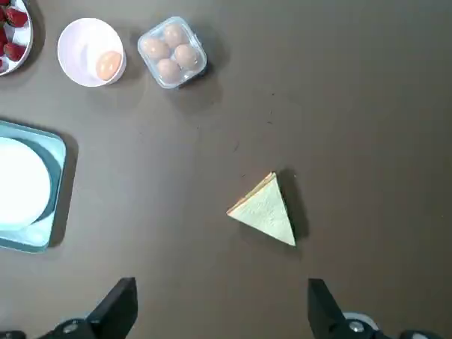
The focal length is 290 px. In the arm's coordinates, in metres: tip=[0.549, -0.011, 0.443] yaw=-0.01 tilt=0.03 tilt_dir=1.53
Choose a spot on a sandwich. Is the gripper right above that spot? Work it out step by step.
Sandwich: at (265, 212)
Where the gripper would land: (236, 188)
Gap right in the picture ≈ 0.053 m
Gap up in the picture ≈ -0.041 m
Picture right, in the arm's axes = (cos(yaw), sin(yaw)) = (cos(-0.01), sin(-0.01)) = (1.000, -0.010)
Picture up, in the arm's axes = (-sin(yaw), cos(yaw)) = (0.010, 1.000)
Move = gap right × picture right + gap up × picture up = 0.053 × (1.000, -0.010) + (-0.041) × (0.010, 1.000) = (0.053, -0.042) m
Goal = tip + move = (0.549, -0.011) + (0.053, -0.042) = (0.602, -0.053) m
Distance to move = √(0.053² + (-0.042)²) = 0.068 m
Lined up (within 0.02 m)? 0.068 ≥ 0.02, so no
